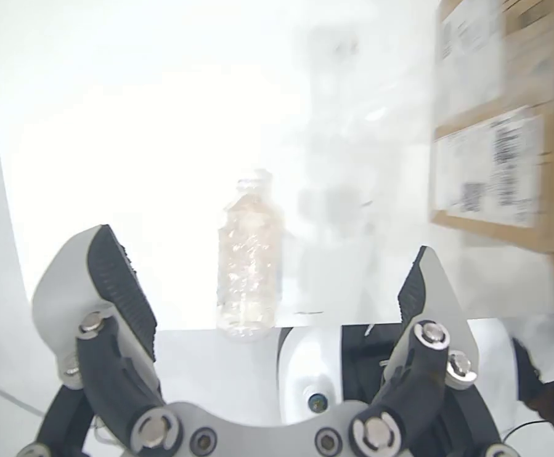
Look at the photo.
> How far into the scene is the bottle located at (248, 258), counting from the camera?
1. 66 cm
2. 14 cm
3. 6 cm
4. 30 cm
4. 30 cm
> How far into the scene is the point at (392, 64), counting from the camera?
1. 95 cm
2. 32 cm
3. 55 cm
2. 32 cm
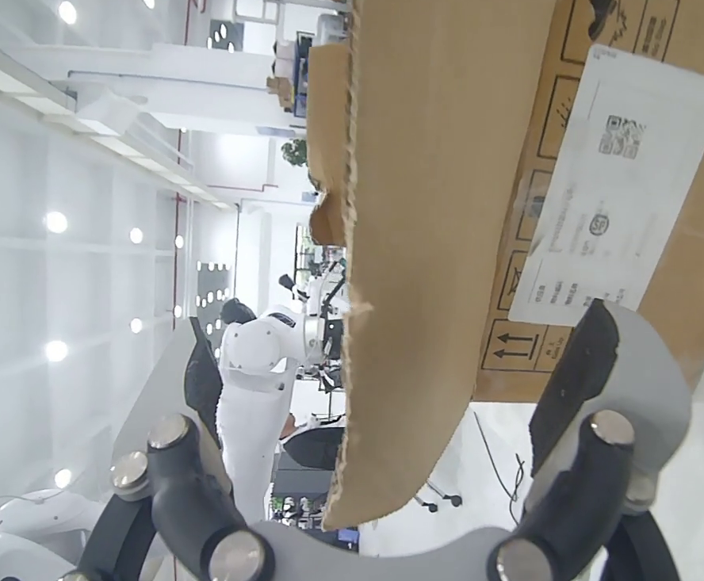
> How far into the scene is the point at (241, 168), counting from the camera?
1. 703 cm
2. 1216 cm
1. 703 cm
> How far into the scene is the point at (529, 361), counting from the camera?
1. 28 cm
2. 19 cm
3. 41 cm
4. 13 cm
2. 19 cm
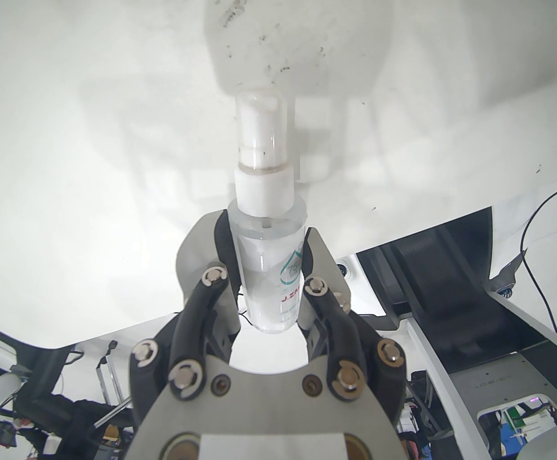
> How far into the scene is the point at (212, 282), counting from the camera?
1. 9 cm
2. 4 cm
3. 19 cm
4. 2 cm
1. 9 cm
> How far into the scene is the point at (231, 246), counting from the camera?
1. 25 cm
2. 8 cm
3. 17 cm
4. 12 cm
4. 12 cm
